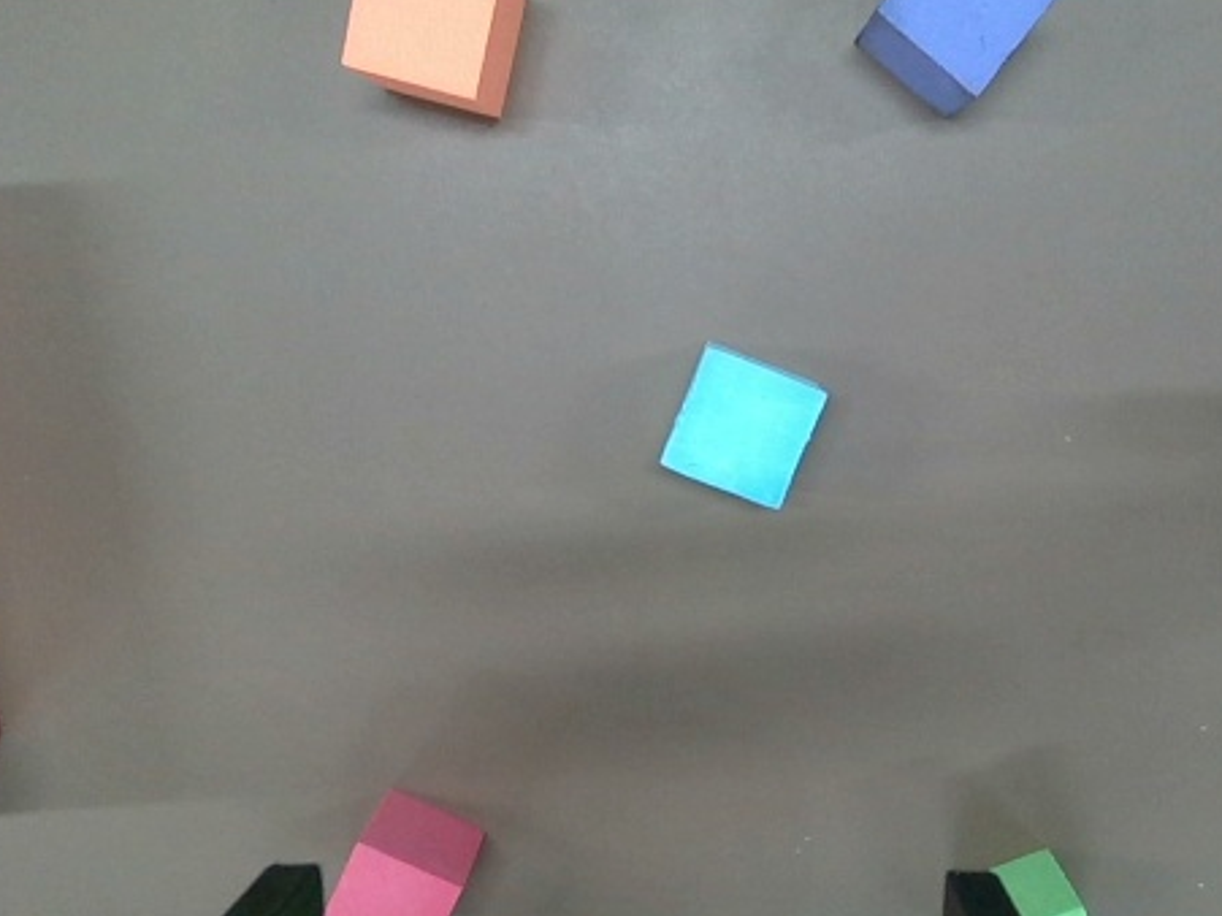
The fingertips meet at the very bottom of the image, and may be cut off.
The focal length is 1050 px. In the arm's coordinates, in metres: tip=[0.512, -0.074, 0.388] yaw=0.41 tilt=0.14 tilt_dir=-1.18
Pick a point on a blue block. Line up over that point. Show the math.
Blue block: at (746, 418)
Spot straight below the gripper: (684, 469)
Gap right in the picture ≈ 0.030 m
Gap up in the picture ≈ 0.023 m
Picture right, in the arm's axes = (cos(yaw), sin(yaw)) = (cos(0.41), sin(0.41)) = (0.917, 0.399)
Picture up, in the arm's axes = (-sin(yaw), cos(yaw)) = (-0.399, 0.917)
Move = gap right * picture right + gap up * picture up = 0.030 * (0.917, 0.399) + 0.023 * (-0.399, 0.917) = (0.018, 0.033) m
New position = tip + move = (0.512, -0.074) + (0.018, 0.033) = (0.530, -0.041) m
Length of the move = sqrt(0.018^2 + 0.033^2) = 0.038 m
Lined up before moving (within 0.02 m)? 0.038 >= 0.02, so no
